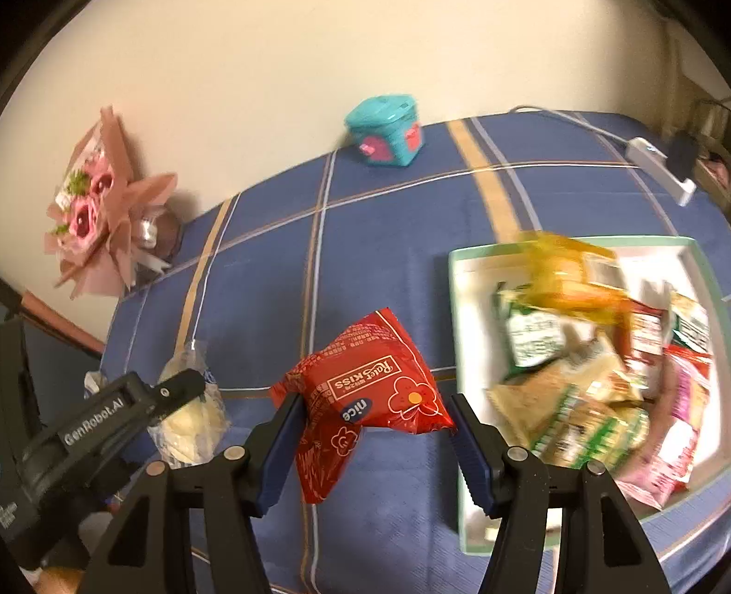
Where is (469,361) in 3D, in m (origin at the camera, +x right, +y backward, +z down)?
(0.078, -0.201, 0.048)

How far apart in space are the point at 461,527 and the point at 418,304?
0.178 meters

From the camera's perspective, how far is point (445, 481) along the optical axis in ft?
0.540

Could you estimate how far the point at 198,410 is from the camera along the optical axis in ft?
0.474

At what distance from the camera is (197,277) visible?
39.7 centimetres

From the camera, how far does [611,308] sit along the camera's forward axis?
0.147 metres

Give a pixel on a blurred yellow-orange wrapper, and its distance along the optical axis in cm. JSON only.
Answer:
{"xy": [571, 274], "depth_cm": 14.2}

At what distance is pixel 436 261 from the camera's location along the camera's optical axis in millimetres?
256

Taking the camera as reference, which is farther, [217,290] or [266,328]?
[217,290]

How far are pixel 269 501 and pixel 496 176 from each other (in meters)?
0.346

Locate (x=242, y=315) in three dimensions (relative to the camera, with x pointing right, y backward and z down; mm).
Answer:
(-146, -314, 20)

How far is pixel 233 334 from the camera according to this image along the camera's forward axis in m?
0.305

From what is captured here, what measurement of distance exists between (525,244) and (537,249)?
0.53 inches

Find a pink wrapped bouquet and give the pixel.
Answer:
[102, 204]

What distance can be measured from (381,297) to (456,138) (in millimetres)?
270

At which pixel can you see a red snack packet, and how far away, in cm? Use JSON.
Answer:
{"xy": [367, 398], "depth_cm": 9.4}

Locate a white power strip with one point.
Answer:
(659, 169)

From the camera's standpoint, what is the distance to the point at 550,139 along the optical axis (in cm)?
29.2

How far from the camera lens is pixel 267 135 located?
1.317 ft

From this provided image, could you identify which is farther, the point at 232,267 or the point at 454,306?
the point at 232,267

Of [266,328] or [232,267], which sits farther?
[232,267]
